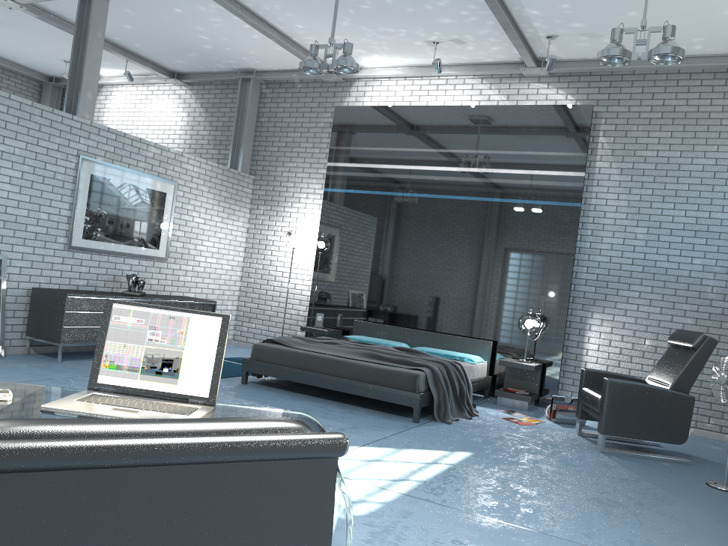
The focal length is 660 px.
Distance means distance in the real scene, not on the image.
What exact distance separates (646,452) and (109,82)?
9.65m

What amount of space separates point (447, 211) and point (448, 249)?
0.48 metres

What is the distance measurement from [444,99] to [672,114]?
8.88ft

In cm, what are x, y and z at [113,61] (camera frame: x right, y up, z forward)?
(-379, 321, 1010)

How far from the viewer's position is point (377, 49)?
8.13 m

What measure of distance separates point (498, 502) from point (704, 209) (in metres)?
4.82

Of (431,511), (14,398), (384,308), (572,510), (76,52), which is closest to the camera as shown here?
(14,398)

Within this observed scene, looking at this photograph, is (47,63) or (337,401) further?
(47,63)

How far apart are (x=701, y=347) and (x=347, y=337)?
12.8 feet

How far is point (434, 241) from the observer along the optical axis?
8296 millimetres

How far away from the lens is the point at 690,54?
7.03m

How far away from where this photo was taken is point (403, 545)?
298 centimetres

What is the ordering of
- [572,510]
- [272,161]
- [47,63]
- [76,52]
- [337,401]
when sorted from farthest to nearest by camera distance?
[47,63] > [272,161] > [76,52] > [337,401] > [572,510]

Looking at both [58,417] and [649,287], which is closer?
[58,417]

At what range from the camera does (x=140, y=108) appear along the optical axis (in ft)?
35.9

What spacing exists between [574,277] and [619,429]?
8.24 feet

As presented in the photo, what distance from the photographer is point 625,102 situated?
297 inches

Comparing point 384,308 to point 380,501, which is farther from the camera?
point 384,308

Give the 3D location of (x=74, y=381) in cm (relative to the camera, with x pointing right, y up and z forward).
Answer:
(-247, -93, 568)

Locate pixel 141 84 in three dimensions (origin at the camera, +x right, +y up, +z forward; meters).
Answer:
(-3.66, 3.10, 10.96)

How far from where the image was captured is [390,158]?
341 inches

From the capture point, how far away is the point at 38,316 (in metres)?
6.62

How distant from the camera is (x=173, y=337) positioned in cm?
197
